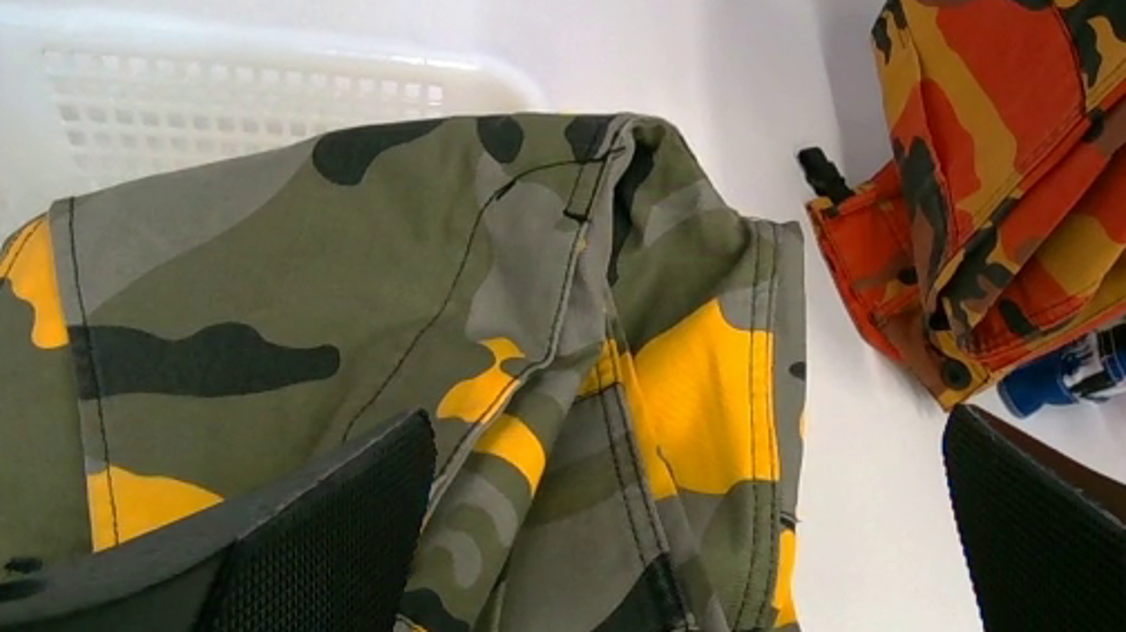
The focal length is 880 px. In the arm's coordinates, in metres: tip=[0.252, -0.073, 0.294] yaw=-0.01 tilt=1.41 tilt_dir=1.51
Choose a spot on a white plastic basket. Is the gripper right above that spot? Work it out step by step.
White plastic basket: pixel (199, 92)
Spot straight below the gripper: (561, 590)
Offset right in the picture: about -0.167 m
Offset up in the picture: about 0.225 m
Picture right, in the arm's axes = (cos(yaw), sin(yaw)) = (cos(-0.01), sin(-0.01)) = (1.000, -0.010)
Picture up, in the arm's axes = (-sin(yaw), cos(yaw)) = (0.010, 1.000)
Move = offset right * picture right + offset up * picture up = -0.167 * (1.000, -0.010) + 0.225 * (0.010, 1.000) = (-0.165, 0.227) m
New position = tip + move = (0.252, -0.073) + (-0.165, 0.227) = (0.087, 0.154) m
Length of the move = sqrt((-0.165)^2 + 0.227^2) = 0.281 m
Lined up (within 0.02 m)? 0.281 >= 0.02, so no
